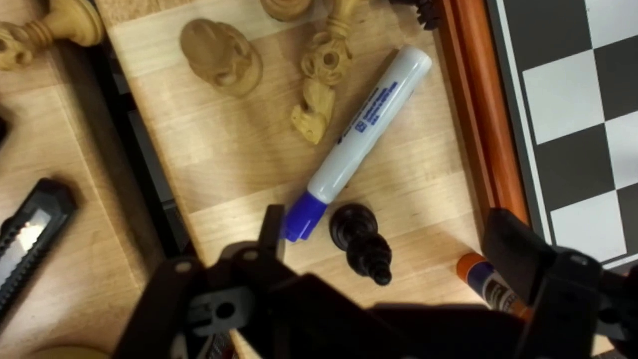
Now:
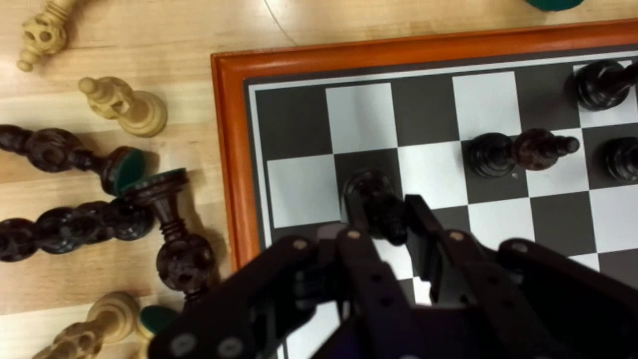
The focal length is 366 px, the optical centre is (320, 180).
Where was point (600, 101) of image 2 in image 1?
out of view
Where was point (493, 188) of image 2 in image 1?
out of view
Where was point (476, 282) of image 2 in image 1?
on the gripper
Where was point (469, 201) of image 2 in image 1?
out of view
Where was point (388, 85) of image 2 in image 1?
out of view
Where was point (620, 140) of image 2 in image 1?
out of view
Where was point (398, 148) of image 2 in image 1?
out of view
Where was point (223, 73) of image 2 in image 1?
out of view
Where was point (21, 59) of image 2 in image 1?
out of view
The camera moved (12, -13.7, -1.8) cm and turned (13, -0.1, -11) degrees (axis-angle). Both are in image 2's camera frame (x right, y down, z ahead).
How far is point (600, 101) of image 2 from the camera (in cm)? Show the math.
Same point in image 1: out of view, so can't triangulate
Depth ~ 22.0 cm
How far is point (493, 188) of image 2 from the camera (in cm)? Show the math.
Same point in image 1: out of view, so can't triangulate
Depth ~ 22.4 cm
